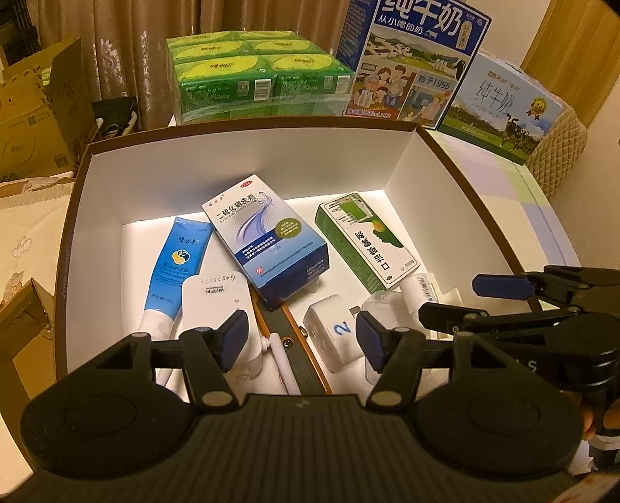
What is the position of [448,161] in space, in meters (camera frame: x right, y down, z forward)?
(0.151, -0.087, 0.263)

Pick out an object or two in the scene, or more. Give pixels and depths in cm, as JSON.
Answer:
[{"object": "green-and-white carton", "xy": [366, 242], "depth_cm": 28.9}, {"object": "blue-and-white medicine carton", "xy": [267, 239], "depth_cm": 23.1}, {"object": "blue tube", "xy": [174, 271], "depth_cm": 25.3}]

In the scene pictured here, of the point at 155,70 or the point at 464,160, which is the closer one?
the point at 464,160

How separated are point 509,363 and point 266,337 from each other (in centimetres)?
19.6

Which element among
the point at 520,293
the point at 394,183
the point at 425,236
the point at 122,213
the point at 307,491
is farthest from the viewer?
the point at 394,183

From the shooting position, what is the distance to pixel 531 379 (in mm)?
53

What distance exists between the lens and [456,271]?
0.903ft

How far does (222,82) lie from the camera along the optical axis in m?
0.31

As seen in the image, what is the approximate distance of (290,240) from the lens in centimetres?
22.7

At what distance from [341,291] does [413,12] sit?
16.32 inches

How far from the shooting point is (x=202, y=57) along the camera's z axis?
1.112ft

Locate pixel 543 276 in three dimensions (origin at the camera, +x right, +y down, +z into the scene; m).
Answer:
(0.177, 0.023, 0.156)

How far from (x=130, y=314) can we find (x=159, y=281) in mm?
47

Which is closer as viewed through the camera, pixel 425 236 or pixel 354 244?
pixel 354 244

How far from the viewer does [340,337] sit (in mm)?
213

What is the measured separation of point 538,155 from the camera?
2.038 feet

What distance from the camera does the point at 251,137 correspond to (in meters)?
0.25

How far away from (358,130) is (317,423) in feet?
0.91
